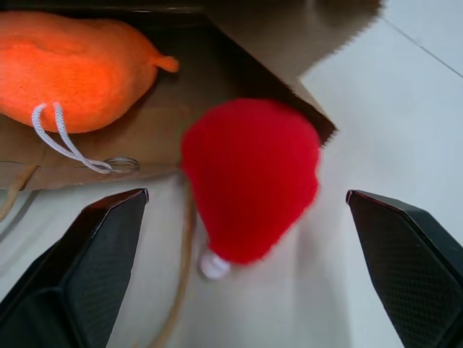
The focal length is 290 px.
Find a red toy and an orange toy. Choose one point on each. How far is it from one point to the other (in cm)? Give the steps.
Red toy: pixel (249, 177), depth ≈ 10.4 cm
Orange toy: pixel (76, 69), depth ≈ 11.8 cm
Offset across the image ≈ 8.4 cm
Depth offset = 11.8 − 10.4 = 1.4 cm
Total distance = √(offset across the image² + depth offset²) = √(8.4² + 1.4²) = 8.5 cm
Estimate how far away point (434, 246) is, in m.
0.061
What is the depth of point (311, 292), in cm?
12.6
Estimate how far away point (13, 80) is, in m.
0.111
